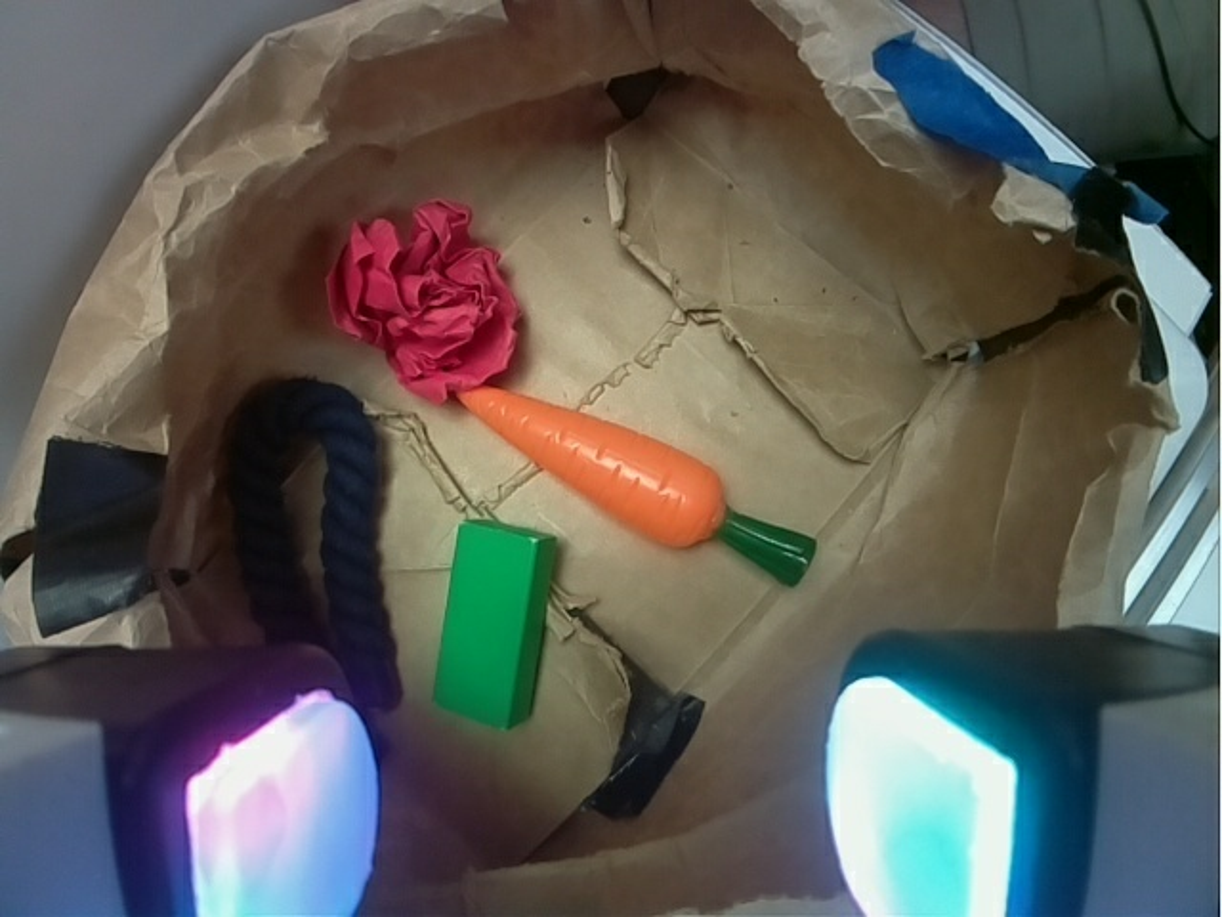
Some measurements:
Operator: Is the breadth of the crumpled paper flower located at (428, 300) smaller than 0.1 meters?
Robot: yes
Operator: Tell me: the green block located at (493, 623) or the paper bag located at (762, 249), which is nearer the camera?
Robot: It looks like the green block is nearer.
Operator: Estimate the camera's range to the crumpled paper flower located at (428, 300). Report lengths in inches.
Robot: Depth: 7.4 inches.
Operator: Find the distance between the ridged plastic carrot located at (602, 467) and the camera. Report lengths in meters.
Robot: Somewhere near 0.200 meters.
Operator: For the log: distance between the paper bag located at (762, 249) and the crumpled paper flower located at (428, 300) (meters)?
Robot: Somewhere around 0.126 meters.
